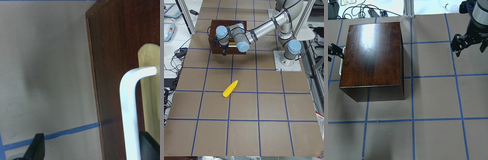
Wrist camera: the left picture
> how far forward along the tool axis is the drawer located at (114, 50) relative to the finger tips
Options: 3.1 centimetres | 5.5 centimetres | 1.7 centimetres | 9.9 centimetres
5.5 centimetres
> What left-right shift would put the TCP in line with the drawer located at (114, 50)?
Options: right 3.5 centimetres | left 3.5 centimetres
right 3.5 centimetres
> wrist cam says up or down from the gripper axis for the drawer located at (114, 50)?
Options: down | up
up
